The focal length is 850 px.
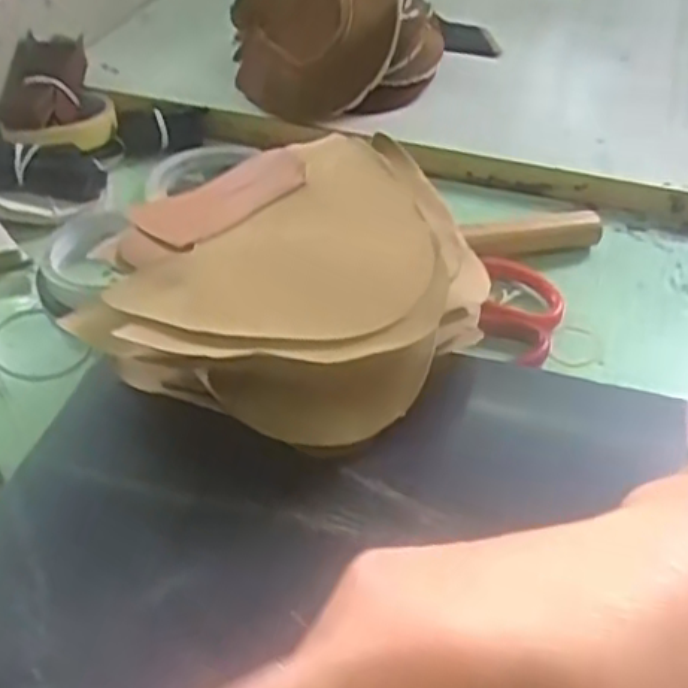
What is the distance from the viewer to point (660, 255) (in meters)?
0.555

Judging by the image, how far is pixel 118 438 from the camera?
394 millimetres

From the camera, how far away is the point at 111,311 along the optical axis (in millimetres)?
396

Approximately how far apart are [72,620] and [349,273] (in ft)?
0.652

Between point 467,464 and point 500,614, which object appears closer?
point 500,614

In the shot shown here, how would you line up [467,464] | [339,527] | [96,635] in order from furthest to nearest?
[467,464]
[339,527]
[96,635]

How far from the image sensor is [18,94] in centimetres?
59.9

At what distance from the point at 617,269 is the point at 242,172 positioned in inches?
9.55

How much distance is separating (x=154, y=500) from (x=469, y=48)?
49.4cm

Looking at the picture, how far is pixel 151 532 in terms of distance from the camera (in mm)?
362

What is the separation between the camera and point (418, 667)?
15.3cm

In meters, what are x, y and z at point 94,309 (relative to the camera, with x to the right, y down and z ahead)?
(-0.117, -0.016, 0.399)

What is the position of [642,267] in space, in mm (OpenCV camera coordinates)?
(190, -48, 541)

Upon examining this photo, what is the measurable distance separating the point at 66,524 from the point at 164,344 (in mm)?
88

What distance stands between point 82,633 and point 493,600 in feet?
0.708

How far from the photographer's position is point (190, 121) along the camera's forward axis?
63.0 cm

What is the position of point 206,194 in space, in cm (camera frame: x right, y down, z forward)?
(-7.4, -8.1, 46.0)

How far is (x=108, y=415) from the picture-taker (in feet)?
1.325

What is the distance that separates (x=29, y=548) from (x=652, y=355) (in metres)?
0.351

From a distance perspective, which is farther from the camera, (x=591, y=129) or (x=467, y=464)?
(x=591, y=129)

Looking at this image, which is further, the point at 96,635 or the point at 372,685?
the point at 96,635

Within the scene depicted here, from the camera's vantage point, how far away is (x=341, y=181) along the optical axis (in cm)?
45.1

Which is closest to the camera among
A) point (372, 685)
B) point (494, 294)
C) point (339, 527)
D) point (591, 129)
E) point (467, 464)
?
point (372, 685)
